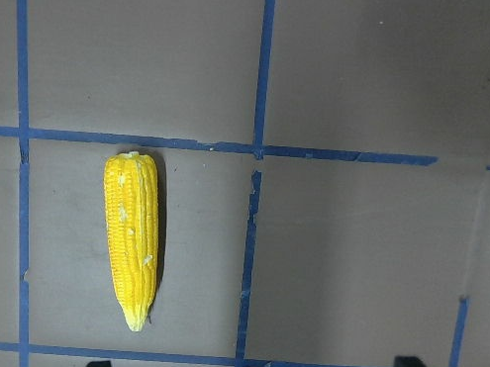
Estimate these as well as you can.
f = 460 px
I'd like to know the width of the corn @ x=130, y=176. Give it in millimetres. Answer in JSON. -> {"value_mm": 46}
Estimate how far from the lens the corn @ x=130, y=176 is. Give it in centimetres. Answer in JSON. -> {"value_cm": 42.5}
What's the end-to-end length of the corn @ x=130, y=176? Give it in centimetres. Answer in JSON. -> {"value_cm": 18.2}
